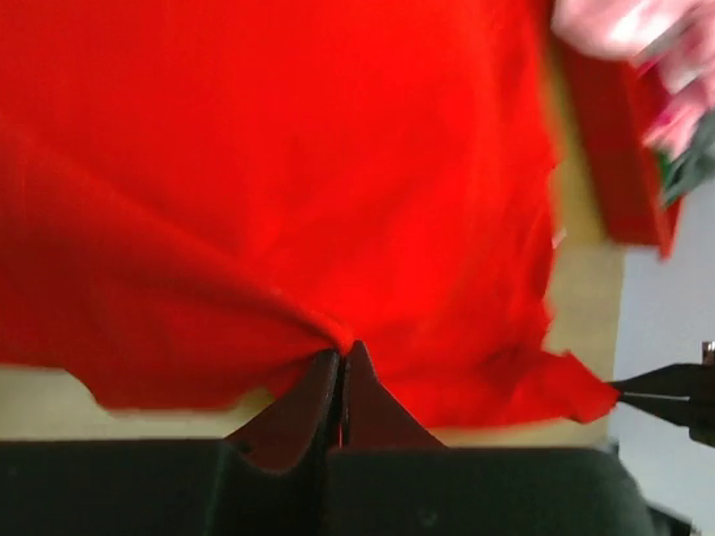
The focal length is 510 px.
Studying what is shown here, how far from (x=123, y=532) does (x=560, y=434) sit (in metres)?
0.690

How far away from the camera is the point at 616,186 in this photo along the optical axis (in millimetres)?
632

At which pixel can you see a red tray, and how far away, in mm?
(617, 135), 570 mm

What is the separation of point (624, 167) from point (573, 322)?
19.4cm

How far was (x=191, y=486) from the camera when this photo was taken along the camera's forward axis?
32 mm

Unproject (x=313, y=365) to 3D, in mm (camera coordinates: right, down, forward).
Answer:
(-10, 23, 120)

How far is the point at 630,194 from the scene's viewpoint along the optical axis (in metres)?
0.628

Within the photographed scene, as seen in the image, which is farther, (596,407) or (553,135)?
(553,135)

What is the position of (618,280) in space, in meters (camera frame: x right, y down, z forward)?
(0.404, 0.019, 0.781)

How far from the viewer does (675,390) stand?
0.363 m

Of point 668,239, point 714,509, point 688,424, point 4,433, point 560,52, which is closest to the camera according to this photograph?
point 4,433

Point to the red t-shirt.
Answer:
(245, 174)

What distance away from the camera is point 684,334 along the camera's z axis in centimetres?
76.2

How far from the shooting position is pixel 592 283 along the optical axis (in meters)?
0.677

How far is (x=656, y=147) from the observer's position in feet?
1.887

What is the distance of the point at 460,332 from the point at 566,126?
0.317m

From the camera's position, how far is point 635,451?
0.804 meters

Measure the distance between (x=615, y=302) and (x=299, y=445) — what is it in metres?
0.803

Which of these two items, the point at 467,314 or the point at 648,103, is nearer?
the point at 467,314
